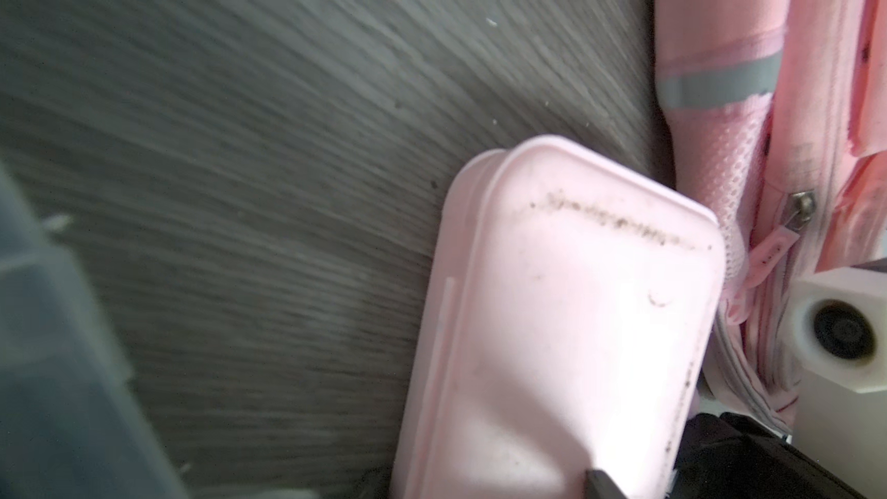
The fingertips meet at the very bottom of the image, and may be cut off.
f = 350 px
> How deep is the student bag located at [851, 107] relative to the fingertips, in the gripper's pointing direction?
a: 4 inches
b: 7 inches
a
> Exercise: find the lateral displacement from the fingertips to the student bag located at [851, 107].
a: left 6 inches
b: right 6 inches
b
> which way to nudge the arm for the pencil case located at [562, 349], left or right
a: right
b: left
a
